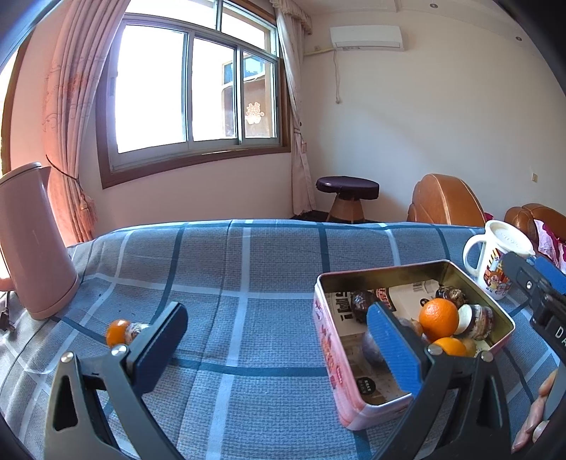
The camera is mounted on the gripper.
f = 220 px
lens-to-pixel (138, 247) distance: 29 cm.
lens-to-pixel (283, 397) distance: 14 cm.
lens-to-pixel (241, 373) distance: 16 cm.
